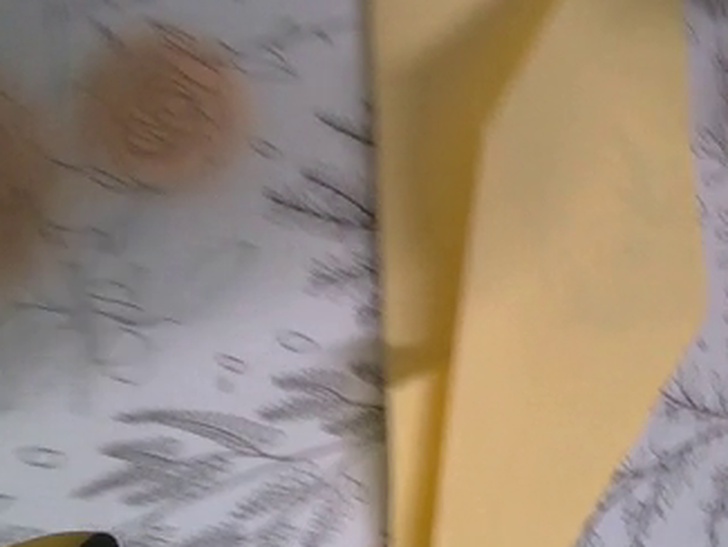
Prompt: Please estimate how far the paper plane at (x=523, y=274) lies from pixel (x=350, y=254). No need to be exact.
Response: 4 cm

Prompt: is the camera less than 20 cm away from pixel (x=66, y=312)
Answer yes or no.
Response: yes

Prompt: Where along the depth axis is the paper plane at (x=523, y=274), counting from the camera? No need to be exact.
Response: 20 cm

